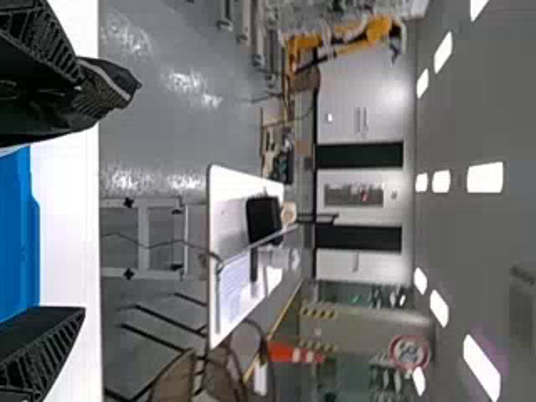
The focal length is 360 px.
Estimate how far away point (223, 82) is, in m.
3.307
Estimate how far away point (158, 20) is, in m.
2.220
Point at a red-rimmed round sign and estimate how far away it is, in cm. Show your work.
Position in the image: (409, 347)
Edge pixels: (389, 353), (429, 353)
Size in the image = 429 - 389 = 40 px
Physical size: about 44.5 cm
Depth = focal length * physical size / size in the image = 360 * 44.5 / 40 = 400.5 cm
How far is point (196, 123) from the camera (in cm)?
279.4
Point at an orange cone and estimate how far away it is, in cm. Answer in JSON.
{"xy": [287, 354], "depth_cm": 453.9}
